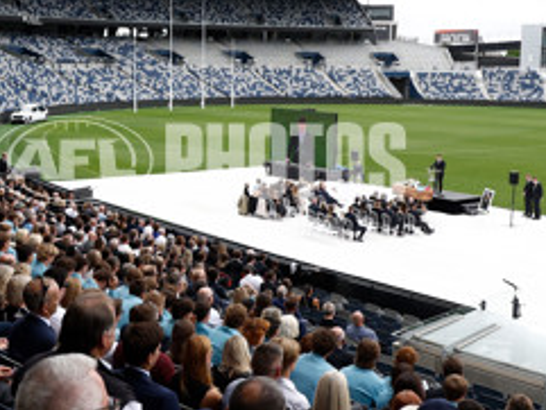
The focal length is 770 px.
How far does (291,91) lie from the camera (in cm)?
7953

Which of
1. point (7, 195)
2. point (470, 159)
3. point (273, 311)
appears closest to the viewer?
point (273, 311)

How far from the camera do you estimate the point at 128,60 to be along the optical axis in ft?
238

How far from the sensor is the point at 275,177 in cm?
3034

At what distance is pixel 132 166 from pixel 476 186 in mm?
13769

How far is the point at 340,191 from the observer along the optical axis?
93.8ft

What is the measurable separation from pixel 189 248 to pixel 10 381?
38.3 ft

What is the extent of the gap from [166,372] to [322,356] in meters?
1.91

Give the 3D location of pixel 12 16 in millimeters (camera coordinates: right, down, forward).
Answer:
(-24050, -17348, 68732)

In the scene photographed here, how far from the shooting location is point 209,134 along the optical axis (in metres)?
44.7

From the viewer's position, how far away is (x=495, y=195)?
92.5ft

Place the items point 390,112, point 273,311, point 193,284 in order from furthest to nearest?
point 390,112
point 193,284
point 273,311

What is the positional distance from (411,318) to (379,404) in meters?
8.64

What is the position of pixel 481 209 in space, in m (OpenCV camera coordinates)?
(6.54, 0.10, 25.35)

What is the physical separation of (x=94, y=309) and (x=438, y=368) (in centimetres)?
842

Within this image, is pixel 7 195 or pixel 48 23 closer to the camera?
pixel 7 195

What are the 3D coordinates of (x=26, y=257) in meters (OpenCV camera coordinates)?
(-3.43, 0.72, 10.52)

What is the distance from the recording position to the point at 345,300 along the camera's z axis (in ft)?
53.2

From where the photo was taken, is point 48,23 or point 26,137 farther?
point 48,23

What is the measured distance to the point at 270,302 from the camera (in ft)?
35.8

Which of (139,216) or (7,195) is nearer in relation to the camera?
(7,195)

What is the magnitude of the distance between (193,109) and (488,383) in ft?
173

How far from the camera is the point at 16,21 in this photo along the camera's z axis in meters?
71.9
